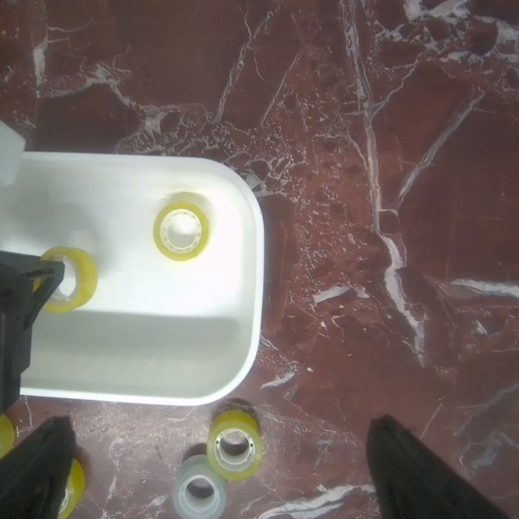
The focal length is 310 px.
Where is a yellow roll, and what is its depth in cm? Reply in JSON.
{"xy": [233, 468], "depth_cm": 27.2}
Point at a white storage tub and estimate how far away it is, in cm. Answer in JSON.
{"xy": [162, 338], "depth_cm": 28.4}
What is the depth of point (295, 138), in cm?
28.4
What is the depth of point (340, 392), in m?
0.283
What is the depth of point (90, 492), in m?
0.293
